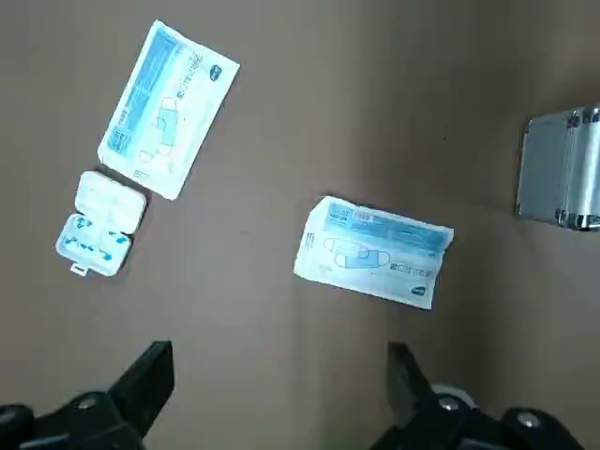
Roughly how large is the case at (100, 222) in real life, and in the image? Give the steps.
Real size ≈ 17.1 cm
Endpoints: (82, 274), (116, 182)
Size in the image = √((116 - 82)² + (274 - 182)²) = 98 px
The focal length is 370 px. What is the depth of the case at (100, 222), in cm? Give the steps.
Depth = focal length · real size / size in the image = 370 · 17.1 / 98 = 64.6 cm
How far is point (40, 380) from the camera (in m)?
0.668
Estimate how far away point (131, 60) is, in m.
0.579
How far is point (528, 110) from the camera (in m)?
0.579
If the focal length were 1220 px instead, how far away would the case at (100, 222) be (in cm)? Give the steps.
Depth = focal length · real size / size in the image = 1220 · 17.1 / 98 = 212.9 cm
